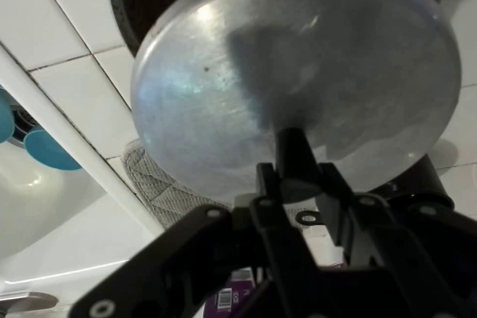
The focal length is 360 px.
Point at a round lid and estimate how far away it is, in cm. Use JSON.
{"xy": [306, 46], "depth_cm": 13.9}
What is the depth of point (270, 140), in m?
0.178
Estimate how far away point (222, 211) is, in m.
0.122
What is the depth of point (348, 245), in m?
0.129
